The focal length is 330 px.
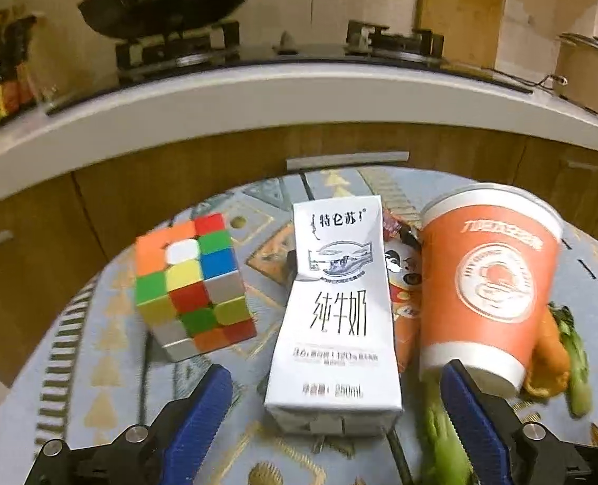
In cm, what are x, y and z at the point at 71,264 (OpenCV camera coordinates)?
(-28.0, 1.7, 32.6)

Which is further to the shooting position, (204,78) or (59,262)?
(59,262)

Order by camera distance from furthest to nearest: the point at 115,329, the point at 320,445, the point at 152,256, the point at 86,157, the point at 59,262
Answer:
1. the point at 59,262
2. the point at 86,157
3. the point at 115,329
4. the point at 152,256
5. the point at 320,445

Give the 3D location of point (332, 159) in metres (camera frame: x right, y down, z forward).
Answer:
(0.035, -0.090, 0.342)

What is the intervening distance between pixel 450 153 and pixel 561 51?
0.81 metres

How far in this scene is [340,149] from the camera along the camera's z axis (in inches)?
13.44

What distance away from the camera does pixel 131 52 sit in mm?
454

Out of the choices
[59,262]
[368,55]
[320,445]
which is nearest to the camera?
[320,445]

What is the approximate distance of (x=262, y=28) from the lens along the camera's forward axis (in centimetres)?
70.4

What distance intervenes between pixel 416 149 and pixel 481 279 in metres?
0.27

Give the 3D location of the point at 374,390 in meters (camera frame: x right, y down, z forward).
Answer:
(0.028, 0.057, 0.113)

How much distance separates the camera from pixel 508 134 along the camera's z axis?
375mm

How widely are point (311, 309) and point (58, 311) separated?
0.40 metres

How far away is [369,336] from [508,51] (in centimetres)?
120.6

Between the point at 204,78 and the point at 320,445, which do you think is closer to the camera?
the point at 320,445

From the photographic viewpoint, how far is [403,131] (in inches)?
13.47

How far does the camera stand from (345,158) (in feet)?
1.13

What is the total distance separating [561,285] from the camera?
0.655 ft

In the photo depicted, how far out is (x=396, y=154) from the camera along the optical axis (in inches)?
13.88

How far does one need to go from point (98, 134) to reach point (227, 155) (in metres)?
0.13

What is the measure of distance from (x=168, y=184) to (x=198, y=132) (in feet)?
0.22

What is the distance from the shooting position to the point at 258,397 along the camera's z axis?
6.15 inches

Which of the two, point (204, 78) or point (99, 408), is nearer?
point (99, 408)
